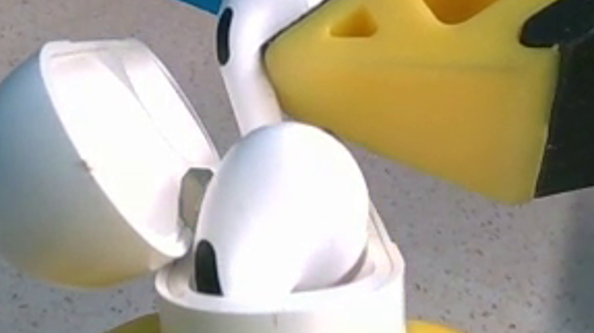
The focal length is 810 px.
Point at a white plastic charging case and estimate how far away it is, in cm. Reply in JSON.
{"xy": [83, 147], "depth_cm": 6.0}
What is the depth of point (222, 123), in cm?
56.5
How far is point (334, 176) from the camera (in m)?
0.069
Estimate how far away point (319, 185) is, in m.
0.068
